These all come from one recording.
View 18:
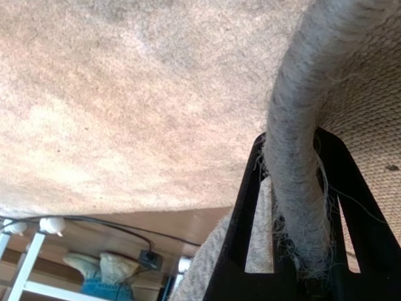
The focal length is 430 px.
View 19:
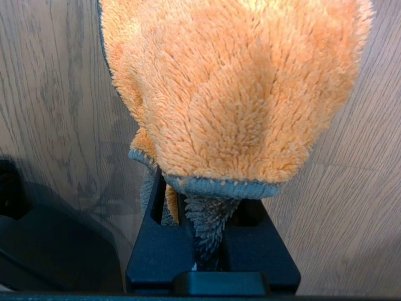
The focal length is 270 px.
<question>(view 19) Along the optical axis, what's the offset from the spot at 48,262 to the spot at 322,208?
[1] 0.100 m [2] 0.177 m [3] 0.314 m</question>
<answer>2</answer>
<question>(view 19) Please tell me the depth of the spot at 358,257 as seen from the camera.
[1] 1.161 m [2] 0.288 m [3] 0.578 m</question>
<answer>3</answer>
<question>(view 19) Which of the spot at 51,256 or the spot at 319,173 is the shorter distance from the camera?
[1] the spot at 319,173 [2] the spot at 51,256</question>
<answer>2</answer>
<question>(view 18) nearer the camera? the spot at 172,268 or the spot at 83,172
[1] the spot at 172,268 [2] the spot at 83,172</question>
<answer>2</answer>
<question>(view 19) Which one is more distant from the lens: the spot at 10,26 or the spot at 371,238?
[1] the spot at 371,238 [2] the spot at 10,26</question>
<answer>1</answer>
